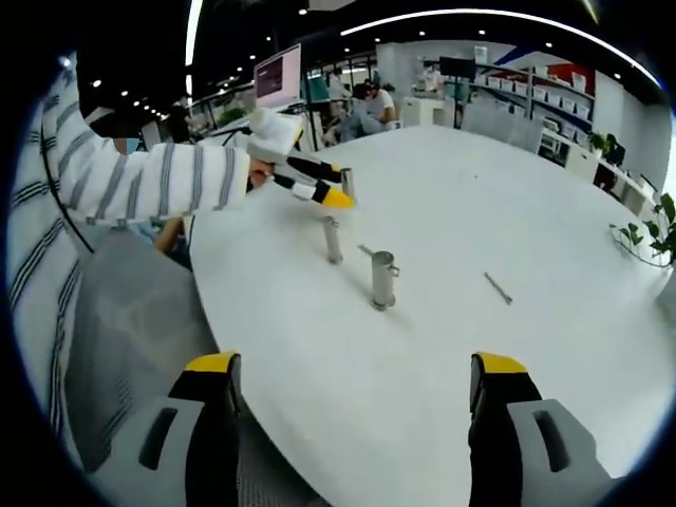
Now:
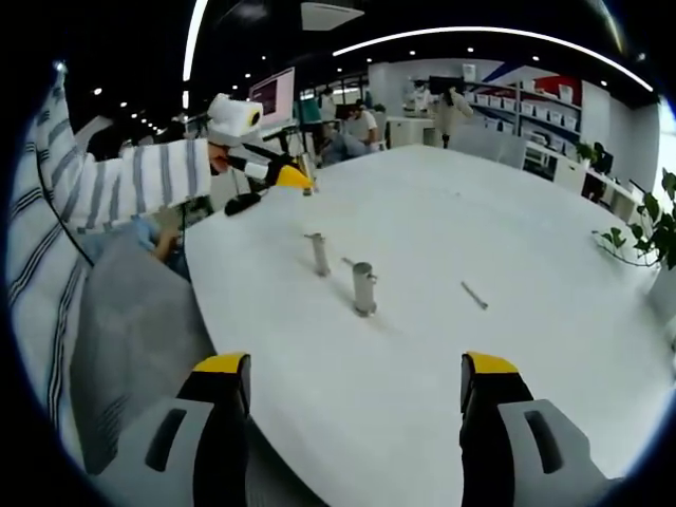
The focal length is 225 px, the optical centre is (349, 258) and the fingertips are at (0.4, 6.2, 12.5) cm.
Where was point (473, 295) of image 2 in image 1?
[498, 287]
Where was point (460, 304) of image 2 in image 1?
[483, 298]
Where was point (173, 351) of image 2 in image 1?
[172, 345]
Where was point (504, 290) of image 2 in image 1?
[526, 285]
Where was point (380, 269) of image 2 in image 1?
[400, 260]
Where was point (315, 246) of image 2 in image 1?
[326, 231]
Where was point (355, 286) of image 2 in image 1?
[373, 277]
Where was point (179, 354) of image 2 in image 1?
[177, 348]
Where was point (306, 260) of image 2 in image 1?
[318, 246]
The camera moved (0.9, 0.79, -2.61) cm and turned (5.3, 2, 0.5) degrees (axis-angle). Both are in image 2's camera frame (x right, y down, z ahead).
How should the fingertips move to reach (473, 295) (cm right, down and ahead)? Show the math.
Match in image 1: (498, 287)
Lens distortion: too large to triangulate
Depth ≈ 25.3 cm
Right of the camera ≈ 15.9 cm
Down from the camera ≈ 4.7 cm
From the fingertips = (right, down, depth) − fingertips = (15.9, 4.7, 25.3) − (0.4, 6.2, 12.5) = (15.5, -1.5, 12.8) cm
Would the fingertips close on that exact spot? no
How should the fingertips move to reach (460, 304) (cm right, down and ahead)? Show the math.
Match in image 1: (483, 298)
Lens distortion: too large to triangulate
Depth ≈ 24.5 cm
Right of the camera ≈ 13.5 cm
Down from the camera ≈ 5.7 cm
From the fingertips = (right, down, depth) − fingertips = (13.5, 5.7, 24.5) − (0.4, 6.2, 12.5) = (13.1, -0.5, 12.0) cm
Would the fingertips close on that exact spot? no
